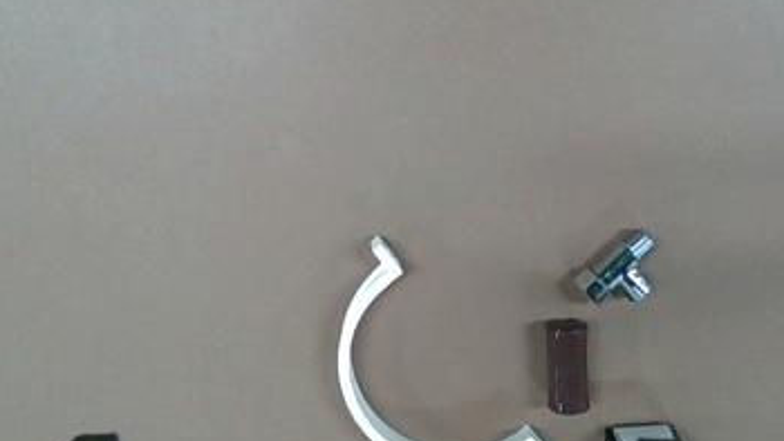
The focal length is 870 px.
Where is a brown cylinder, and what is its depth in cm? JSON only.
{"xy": [567, 334], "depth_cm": 59.5}
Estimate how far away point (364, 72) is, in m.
0.593
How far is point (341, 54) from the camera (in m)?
0.591
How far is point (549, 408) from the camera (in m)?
0.607
